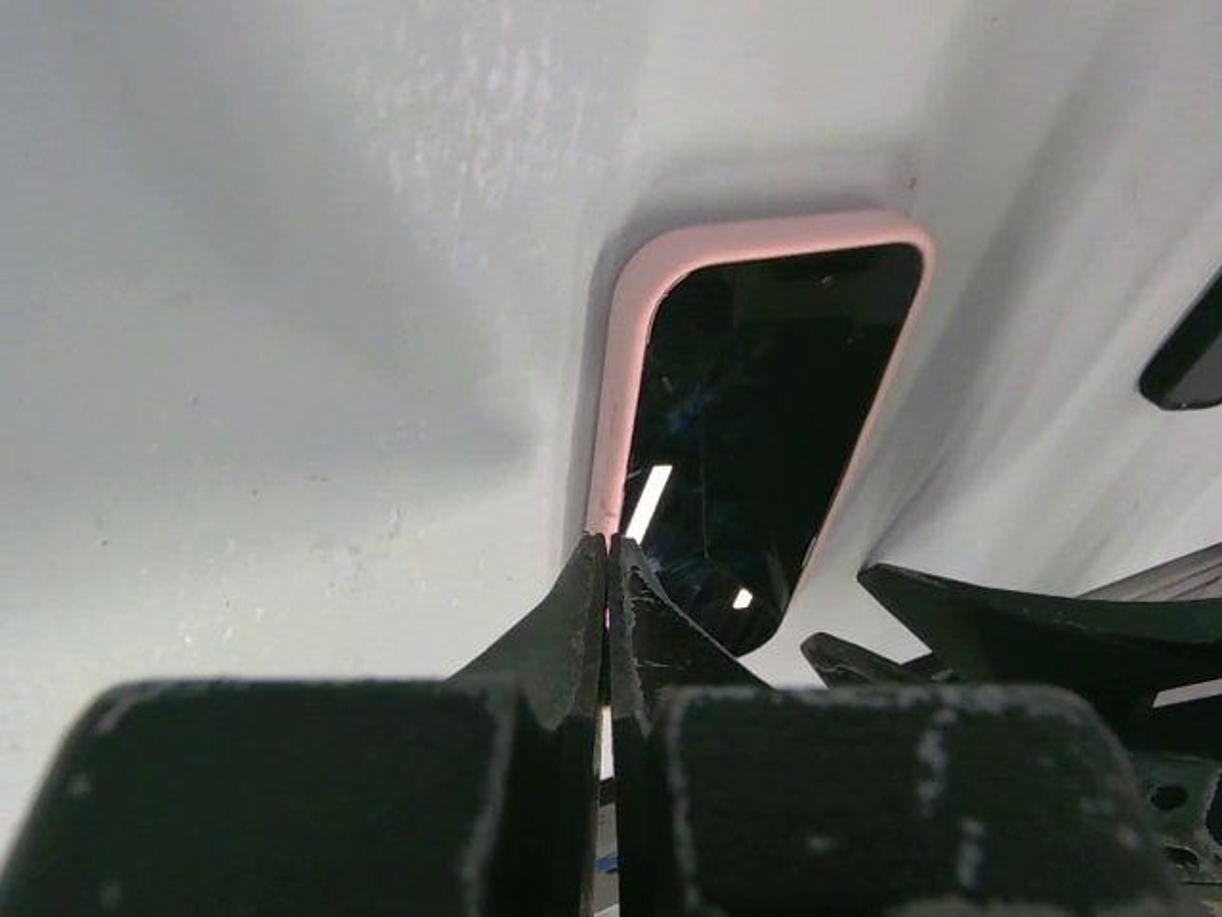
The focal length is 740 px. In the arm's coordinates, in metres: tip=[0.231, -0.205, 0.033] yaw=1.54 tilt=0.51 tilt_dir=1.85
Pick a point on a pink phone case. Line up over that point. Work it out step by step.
Pink phone case: at (676, 253)
Where the gripper would land: (558, 473)
Offset right in the picture ≈ 0.022 m
Offset up in the picture ≈ 0.052 m
Picture right, in the arm's axes = (cos(yaw), sin(yaw)) = (cos(1.54), sin(1.54)) = (0.031, 1.000)
Picture up, in the arm's axes = (-sin(yaw), cos(yaw)) = (-1.000, 0.031)
Move = offset right * picture right + offset up * picture up = 0.022 * (0.031, 1.000) + 0.052 * (-1.000, 0.031) = (-0.051, 0.024) m
New position = tip + move = (0.231, -0.205) + (-0.051, 0.024) = (0.180, -0.181) m
Distance to move = sqrt((-0.051)^2 + 0.024^2) = 0.056 m
Lined up before moving (within 0.02 m)? 0.056 >= 0.02, so no
